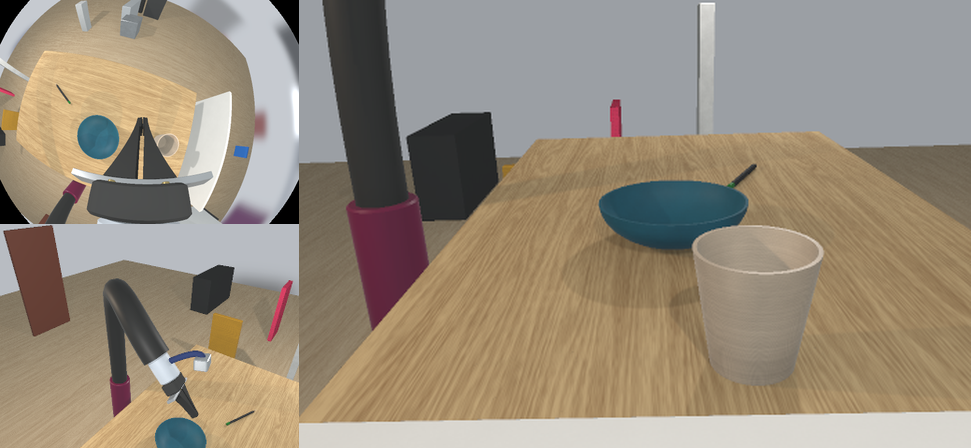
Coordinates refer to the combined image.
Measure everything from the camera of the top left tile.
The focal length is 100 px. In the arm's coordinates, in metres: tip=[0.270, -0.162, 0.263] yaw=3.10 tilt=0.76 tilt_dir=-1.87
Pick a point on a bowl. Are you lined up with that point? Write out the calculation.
Bowl: at (98, 137)
Going straight down, the gripper lands at: (129, 123)
Error right in the picture: about -0.130 m
Error up in the picture: about -0.059 m
Picture right, in the arm's axes = (cos(yaw), sin(yaw)) = (cos(3.10), sin(3.10)) = (-0.999, 0.042)
Picture up, in the arm's axes = (-sin(yaw), cos(yaw)) = (-0.042, -0.999)
Move = error right * picture right + error up * picture up = -0.130 * (-0.999, 0.042) + (-0.059) * (-0.042, -0.999) = (0.132, 0.053) m
New position = tip + move = (0.270, -0.162) + (0.132, 0.053) = (0.402, -0.109) m
Distance to move = sqrt(0.132^2 + 0.053^2) = 0.142 m
Lined up (within 0.02 m)? 0.142 >= 0.02, so no
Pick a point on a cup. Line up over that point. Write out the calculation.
Cup: at (167, 144)
Going straight down, the gripper lands at: (129, 123)
Error right in the picture: about 0.160 m
Error up in the picture: about -0.090 m
Picture right, in the arm's axes = (cos(yaw), sin(yaw)) = (cos(3.10), sin(3.10)) = (-0.999, 0.042)
Picture up, in the arm's axes = (-sin(yaw), cos(yaw)) = (-0.042, -0.999)
Move = error right * picture right + error up * picture up = 0.160 * (-0.999, 0.042) + (-0.090) * (-0.042, -0.999) = (-0.156, 0.097) m
New position = tip + move = (0.270, -0.162) + (-0.156, 0.097) = (0.114, -0.065) m
Distance to move = sqrt((-0.156)^2 + 0.097^2) = 0.184 m
Already lined up (within 0.02 m)? 0.184 >= 0.02, so no
